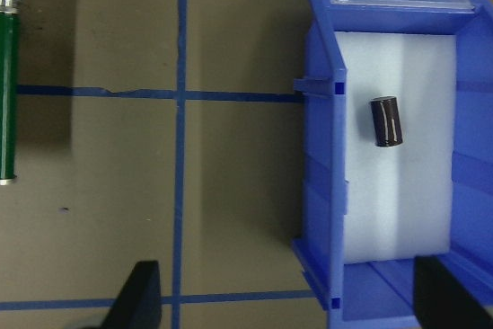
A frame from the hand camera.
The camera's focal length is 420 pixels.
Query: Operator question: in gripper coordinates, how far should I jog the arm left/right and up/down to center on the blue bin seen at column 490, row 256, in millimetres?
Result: 242 millimetres to the right, 121 millimetres down
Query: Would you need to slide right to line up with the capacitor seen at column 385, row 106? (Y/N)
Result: Y
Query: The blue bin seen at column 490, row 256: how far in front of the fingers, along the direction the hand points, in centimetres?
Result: approximately 27.3 centimetres
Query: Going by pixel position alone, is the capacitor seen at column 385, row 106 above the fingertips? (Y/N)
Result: Y
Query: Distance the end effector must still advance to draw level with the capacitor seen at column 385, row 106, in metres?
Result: approximately 0.298 metres
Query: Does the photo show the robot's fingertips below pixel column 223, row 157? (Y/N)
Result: Y
